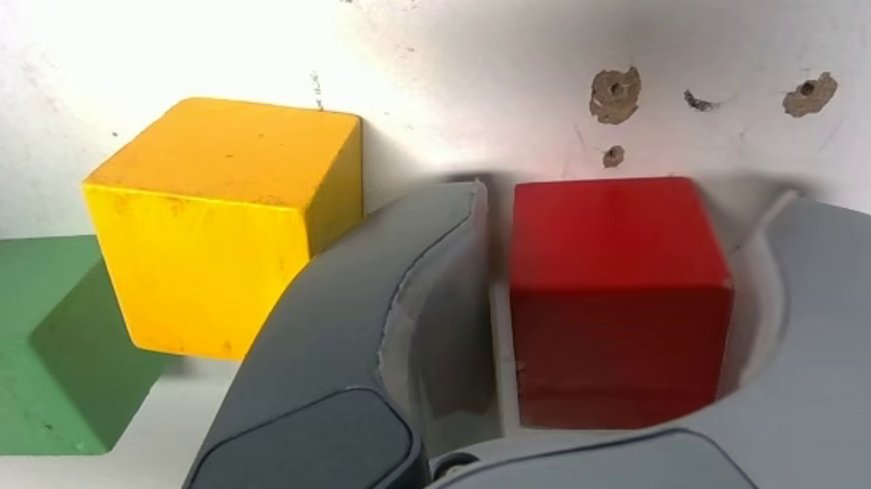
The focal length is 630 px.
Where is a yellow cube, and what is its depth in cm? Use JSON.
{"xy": [229, 221], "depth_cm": 11.0}
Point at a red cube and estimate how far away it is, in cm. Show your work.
Location: (616, 302)
Endpoints: (511, 307), (732, 299)
Apparent span = sqrt((732 - 511)**2 + (307 - 299)**2) = 221 px
Real span ~ 3.8 cm
Distance from the camera = focal length * real span / apparent span = 630 * 3.8 / 221 = 10.8 cm
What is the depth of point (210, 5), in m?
0.127
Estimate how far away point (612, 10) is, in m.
0.122
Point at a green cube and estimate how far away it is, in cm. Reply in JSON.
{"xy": [39, 341], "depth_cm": 13.5}
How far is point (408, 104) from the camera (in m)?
0.136
